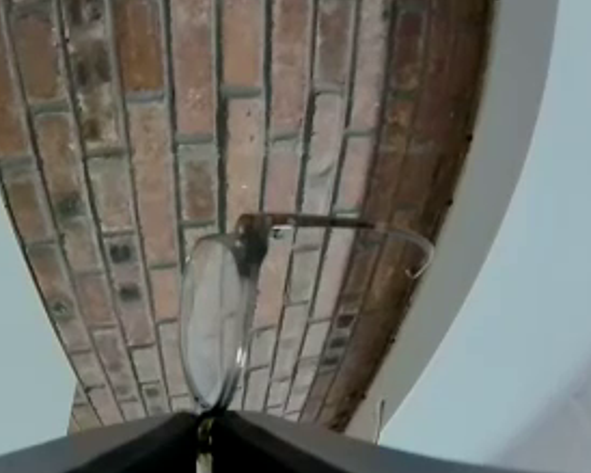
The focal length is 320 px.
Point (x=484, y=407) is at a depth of 72.6 centimeters.
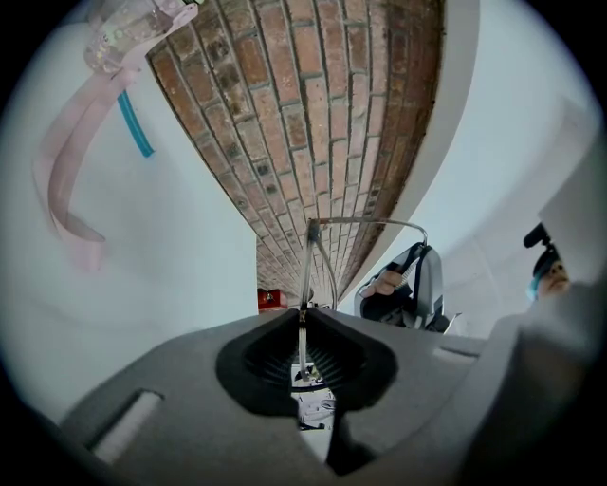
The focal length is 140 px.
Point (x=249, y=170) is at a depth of 38.4 centimeters.
